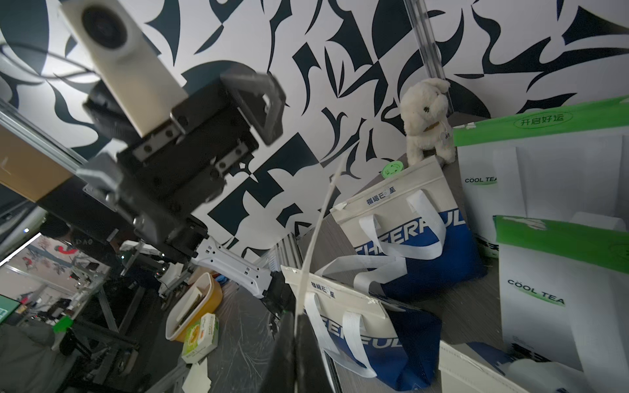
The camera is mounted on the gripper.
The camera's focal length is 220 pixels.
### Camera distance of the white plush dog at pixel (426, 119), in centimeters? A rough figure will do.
57 centimeters.

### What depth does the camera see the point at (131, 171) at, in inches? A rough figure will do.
7 inches.

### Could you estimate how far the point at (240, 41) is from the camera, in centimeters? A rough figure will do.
59 centimeters.

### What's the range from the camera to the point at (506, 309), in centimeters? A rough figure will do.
27 centimeters.

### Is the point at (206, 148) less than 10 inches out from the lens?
Yes.

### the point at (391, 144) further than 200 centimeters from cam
No.

